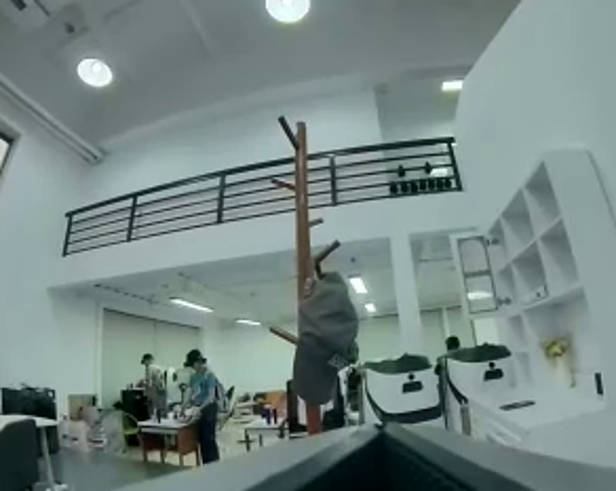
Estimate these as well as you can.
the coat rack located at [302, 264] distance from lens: 0.72 m
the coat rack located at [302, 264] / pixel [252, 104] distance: 4.73 m
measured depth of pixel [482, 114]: 2.52 m
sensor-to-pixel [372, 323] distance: 5.93 m
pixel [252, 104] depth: 4.81 m
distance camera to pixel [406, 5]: 4.08 m
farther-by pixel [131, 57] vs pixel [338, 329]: 3.88 m
